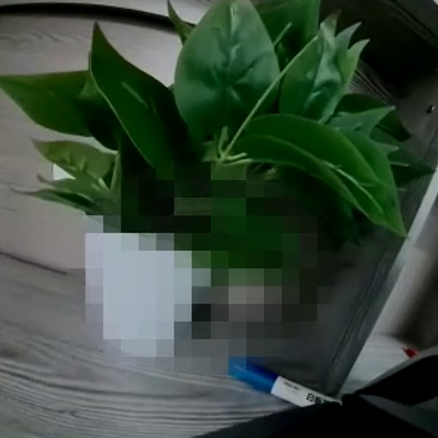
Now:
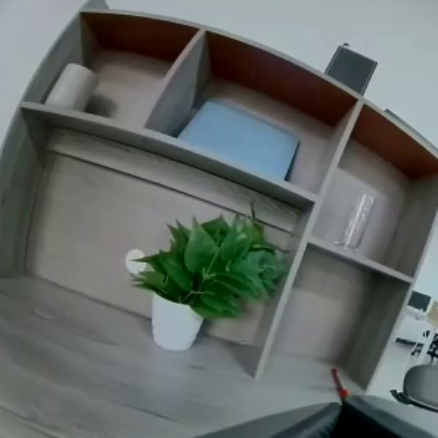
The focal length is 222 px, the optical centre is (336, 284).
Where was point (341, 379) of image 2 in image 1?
hidden
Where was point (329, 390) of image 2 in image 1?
hidden
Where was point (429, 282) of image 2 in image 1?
hidden
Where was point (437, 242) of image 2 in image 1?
out of view
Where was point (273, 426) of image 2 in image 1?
on the gripper
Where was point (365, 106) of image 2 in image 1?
out of view
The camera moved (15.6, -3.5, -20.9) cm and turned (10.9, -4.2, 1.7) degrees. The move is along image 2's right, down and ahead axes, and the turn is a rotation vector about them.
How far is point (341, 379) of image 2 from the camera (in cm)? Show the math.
Same point in image 1: hidden, so can't triangulate
Estimated depth ≈ 49.8 cm
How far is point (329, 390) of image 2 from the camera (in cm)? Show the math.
Same point in image 1: hidden, so can't triangulate
Estimated depth ≈ 43.5 cm
